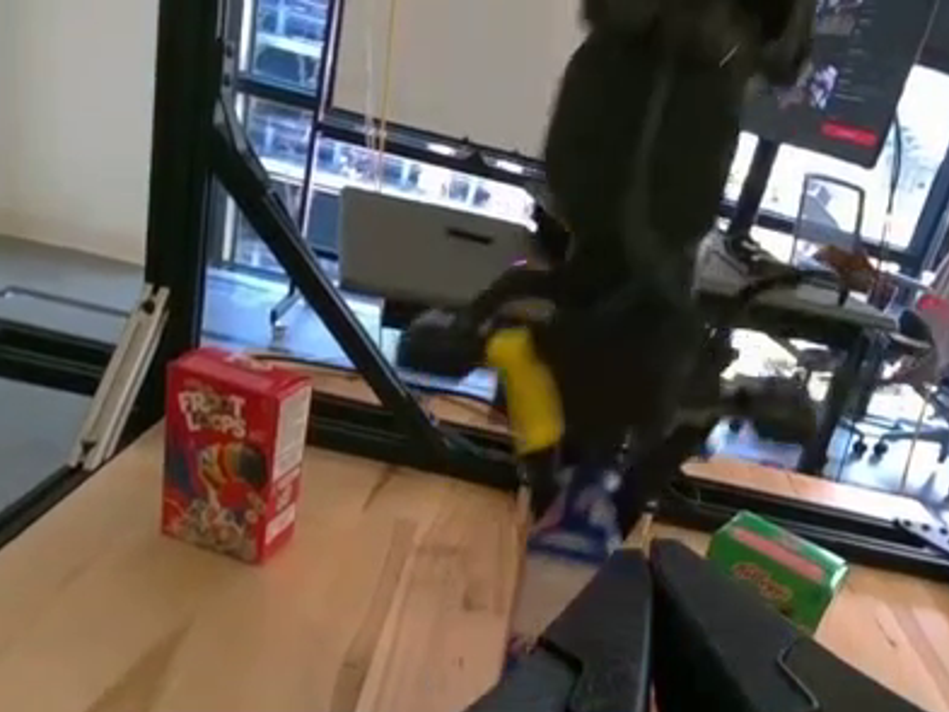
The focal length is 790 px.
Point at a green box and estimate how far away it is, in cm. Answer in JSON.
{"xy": [781, 568], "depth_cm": 43.3}
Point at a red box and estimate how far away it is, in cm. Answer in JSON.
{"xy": [233, 454], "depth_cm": 47.7}
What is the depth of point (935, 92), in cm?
346.8
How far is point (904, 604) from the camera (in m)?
0.68
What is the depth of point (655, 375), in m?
0.28
